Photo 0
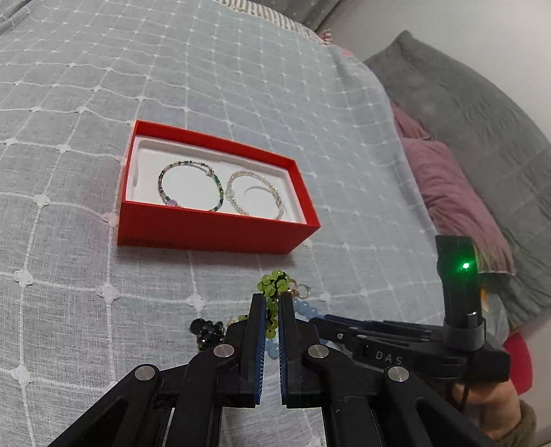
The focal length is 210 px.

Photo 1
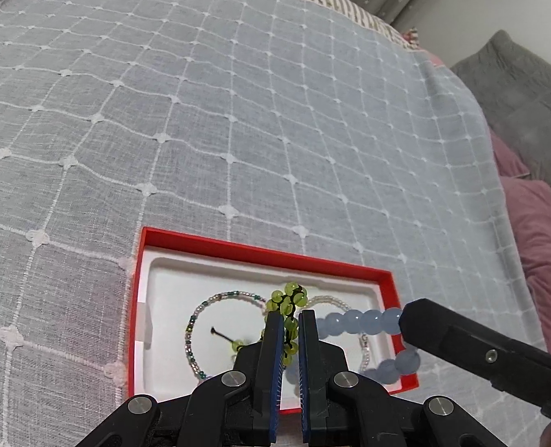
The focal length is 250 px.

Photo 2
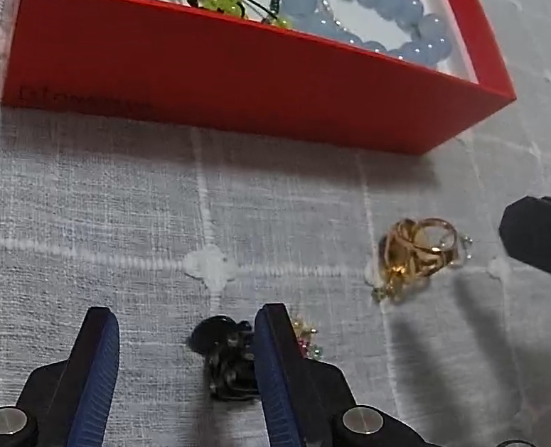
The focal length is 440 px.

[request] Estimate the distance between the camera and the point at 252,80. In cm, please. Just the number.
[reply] 15
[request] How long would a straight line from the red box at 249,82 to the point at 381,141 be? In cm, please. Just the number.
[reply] 8
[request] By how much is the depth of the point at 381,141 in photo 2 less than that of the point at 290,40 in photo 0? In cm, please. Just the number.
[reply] 48
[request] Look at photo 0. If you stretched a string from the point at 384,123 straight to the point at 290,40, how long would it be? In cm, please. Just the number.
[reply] 43
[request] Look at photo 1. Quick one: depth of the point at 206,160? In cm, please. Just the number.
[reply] 28
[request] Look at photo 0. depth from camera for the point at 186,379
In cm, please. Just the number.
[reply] 6
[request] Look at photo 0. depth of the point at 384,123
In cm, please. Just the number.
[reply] 67
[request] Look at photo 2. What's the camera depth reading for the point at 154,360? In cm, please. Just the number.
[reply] 14
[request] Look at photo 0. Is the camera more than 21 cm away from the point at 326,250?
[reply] yep
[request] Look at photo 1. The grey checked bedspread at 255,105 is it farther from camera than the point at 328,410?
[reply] yep
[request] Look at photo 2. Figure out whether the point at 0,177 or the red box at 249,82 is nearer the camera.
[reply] point at 0,177
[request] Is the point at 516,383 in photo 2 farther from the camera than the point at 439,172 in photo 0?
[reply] nope
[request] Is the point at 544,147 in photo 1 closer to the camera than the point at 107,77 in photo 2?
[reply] nope
